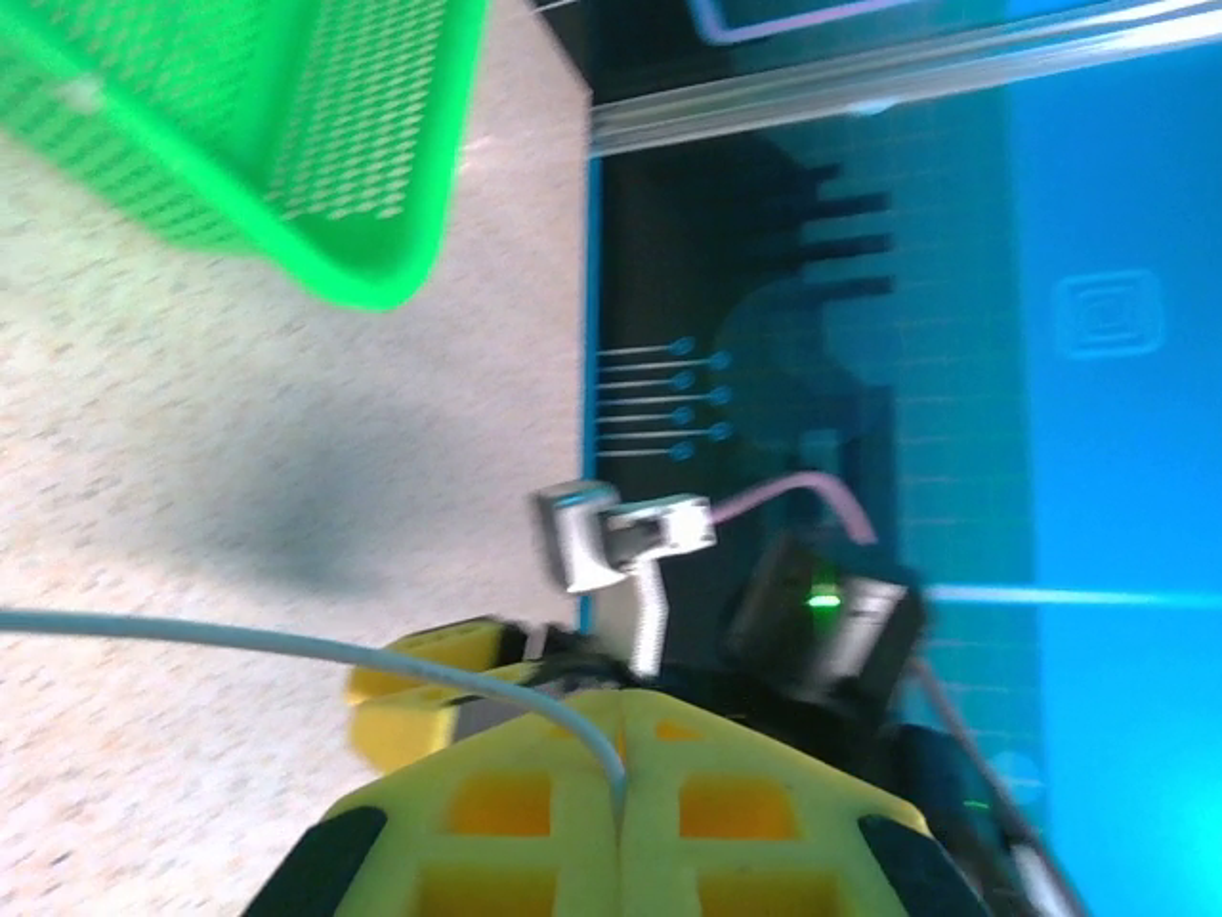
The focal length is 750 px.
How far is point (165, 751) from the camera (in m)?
0.302
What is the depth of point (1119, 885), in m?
0.576
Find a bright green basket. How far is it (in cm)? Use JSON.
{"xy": [287, 132], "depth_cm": 34.9}
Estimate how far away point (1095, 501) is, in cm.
62.4
